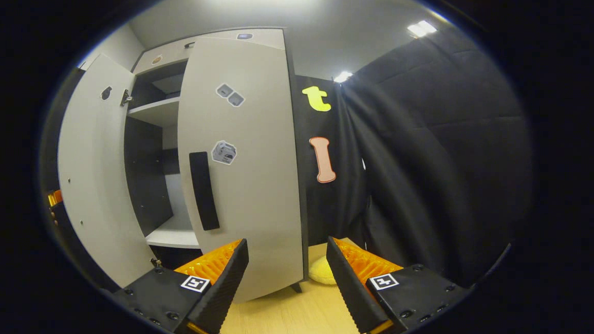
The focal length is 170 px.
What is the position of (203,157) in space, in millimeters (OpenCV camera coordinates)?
(-157, -19, 242)

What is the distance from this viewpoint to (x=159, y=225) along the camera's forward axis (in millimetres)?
400

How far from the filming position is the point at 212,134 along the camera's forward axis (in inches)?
11.01

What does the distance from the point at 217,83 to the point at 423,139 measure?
895mm

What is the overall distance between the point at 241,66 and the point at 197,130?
20.1cm

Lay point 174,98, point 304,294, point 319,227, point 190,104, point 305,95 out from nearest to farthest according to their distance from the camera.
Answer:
point 190,104, point 174,98, point 304,294, point 319,227, point 305,95

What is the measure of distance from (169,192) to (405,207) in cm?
119.2

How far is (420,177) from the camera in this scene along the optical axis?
691 mm

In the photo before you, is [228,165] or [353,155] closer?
[228,165]

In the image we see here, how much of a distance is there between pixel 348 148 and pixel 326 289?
3.182 ft

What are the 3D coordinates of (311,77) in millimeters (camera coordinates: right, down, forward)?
(130, -839, 1169)

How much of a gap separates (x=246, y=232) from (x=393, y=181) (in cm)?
87.9

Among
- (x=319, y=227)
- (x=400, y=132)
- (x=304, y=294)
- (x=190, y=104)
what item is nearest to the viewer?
(x=190, y=104)

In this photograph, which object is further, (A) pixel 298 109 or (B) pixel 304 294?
(B) pixel 304 294

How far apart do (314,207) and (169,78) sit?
100.4 cm

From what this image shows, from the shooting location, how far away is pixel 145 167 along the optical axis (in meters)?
0.374

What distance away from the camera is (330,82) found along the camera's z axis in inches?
48.35

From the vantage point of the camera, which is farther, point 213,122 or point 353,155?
point 353,155

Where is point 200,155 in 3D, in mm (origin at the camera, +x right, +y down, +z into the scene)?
(-161, -22, 239)

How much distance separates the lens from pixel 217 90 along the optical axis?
0.277 metres

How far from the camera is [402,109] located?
2.388 feet

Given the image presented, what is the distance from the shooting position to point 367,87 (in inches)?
37.13

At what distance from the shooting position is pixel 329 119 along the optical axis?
43.04 inches
